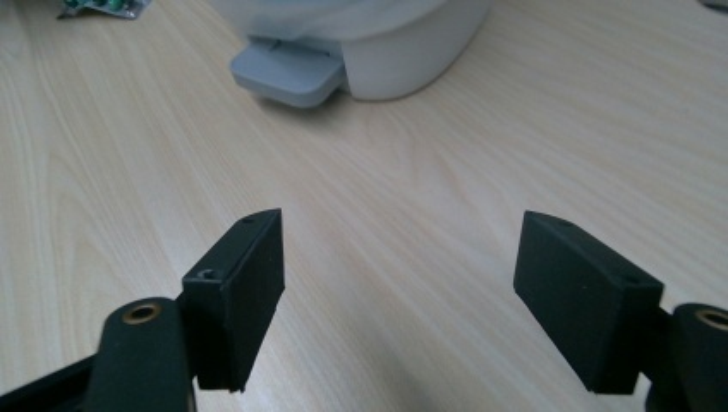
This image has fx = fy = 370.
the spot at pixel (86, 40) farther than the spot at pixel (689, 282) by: 154 millimetres.
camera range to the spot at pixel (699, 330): 60 millimetres.
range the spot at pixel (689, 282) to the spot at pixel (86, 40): 443 millimetres.
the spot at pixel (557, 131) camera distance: 213 millimetres.
